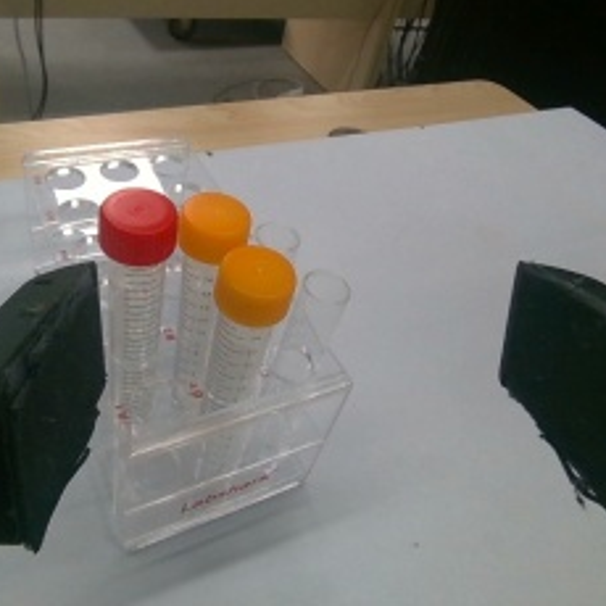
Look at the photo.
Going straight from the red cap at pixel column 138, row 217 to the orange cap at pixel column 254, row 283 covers 3.5 cm.
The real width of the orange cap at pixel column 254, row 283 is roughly 1.9 cm.
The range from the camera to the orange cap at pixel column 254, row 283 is 14.7 cm.
